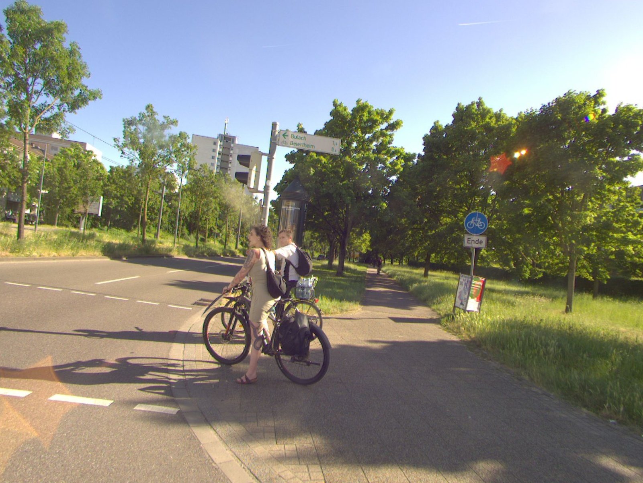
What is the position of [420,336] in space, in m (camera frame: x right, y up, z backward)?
(2.04, -1.88, -8.10)

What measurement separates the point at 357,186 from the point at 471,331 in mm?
16059

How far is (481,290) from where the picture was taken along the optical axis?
10.4 metres

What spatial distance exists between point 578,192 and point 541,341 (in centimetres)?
1080

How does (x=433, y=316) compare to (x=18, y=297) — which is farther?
(x=433, y=316)

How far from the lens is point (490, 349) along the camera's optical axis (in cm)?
734

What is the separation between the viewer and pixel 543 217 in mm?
16279

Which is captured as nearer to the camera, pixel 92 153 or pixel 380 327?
pixel 380 327

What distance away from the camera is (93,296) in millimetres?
8754

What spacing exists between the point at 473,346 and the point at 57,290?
903 centimetres

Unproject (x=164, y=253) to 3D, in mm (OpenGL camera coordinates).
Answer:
(-10055, -731, -25680)

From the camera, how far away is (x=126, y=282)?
11.9 m

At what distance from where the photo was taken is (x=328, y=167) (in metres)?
21.9

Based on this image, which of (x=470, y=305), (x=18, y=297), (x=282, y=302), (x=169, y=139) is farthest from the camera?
(x=169, y=139)

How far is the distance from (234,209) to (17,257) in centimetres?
3197

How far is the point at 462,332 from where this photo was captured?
8.70 metres

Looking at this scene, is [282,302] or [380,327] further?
[380,327]

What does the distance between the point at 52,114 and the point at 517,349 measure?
684 inches

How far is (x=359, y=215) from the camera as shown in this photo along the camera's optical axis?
82.9 ft

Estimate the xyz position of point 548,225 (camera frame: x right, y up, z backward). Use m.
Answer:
(10.41, 0.71, -17.95)

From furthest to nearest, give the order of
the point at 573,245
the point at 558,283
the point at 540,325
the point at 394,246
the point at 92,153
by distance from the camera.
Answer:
the point at 92,153 → the point at 558,283 → the point at 394,246 → the point at 573,245 → the point at 540,325

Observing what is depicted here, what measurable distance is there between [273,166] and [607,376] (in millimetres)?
5974

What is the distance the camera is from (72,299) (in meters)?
8.19
